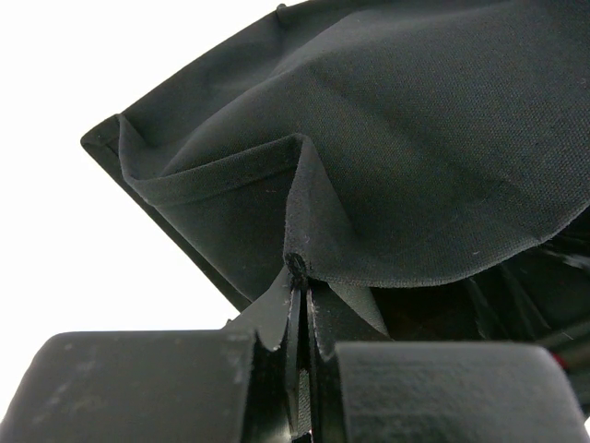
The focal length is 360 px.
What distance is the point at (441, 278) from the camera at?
roughly 5.1 inches
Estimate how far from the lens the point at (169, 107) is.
roughly 9.8 inches
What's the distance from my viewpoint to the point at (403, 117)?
roughly 6.1 inches
